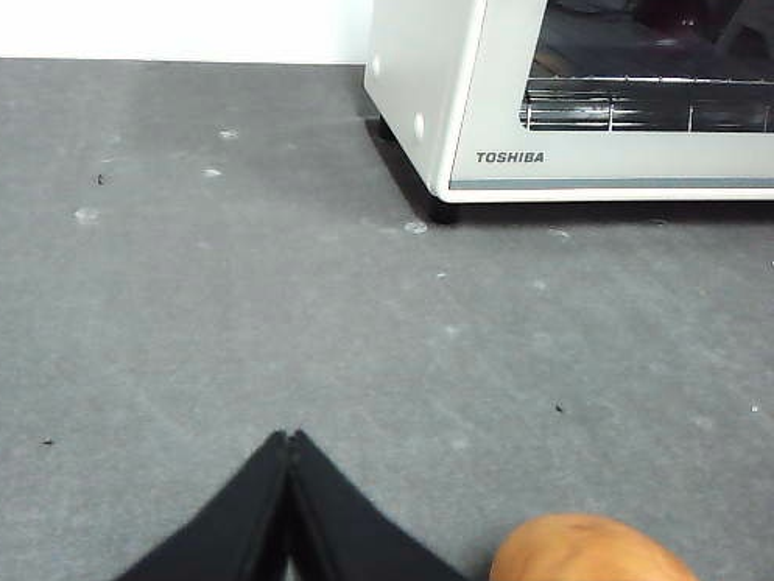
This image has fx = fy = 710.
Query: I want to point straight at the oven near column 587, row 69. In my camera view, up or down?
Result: up
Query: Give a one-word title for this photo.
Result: Countertop
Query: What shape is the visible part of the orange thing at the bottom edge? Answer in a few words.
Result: Rounded, like a dome
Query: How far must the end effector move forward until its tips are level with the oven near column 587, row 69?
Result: approx. 30.4 centimetres
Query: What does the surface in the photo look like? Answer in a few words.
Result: Flat, grey and speckled
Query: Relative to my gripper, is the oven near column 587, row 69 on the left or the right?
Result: right
